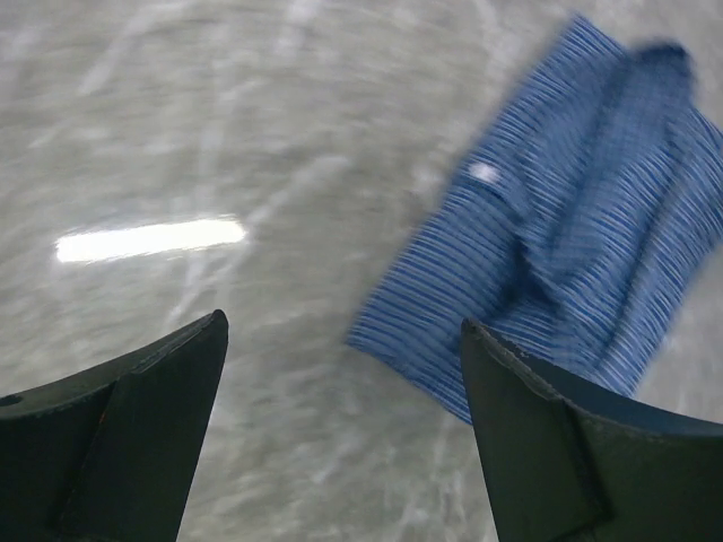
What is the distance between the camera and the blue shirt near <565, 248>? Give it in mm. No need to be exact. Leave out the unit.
292

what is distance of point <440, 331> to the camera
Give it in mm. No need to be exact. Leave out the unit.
286

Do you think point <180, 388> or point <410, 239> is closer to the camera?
point <180, 388>

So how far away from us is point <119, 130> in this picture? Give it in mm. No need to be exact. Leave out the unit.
277

